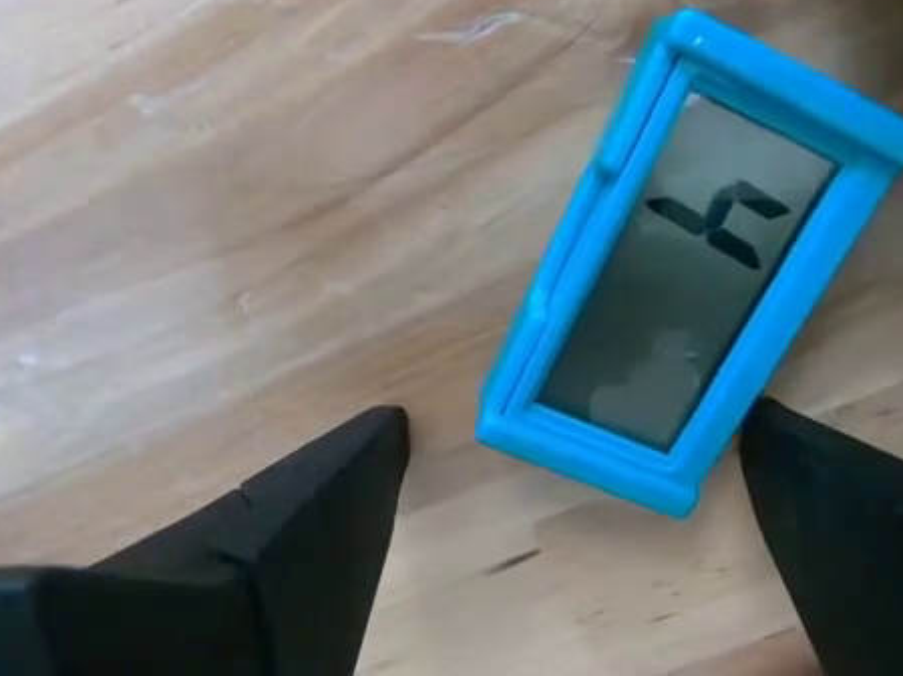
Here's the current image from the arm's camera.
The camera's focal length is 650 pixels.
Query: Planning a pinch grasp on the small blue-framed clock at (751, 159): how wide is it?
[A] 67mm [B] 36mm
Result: B
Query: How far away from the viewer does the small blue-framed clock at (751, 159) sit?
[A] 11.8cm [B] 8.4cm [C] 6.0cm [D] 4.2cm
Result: B
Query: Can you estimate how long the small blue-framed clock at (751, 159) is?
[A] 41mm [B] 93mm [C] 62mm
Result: C
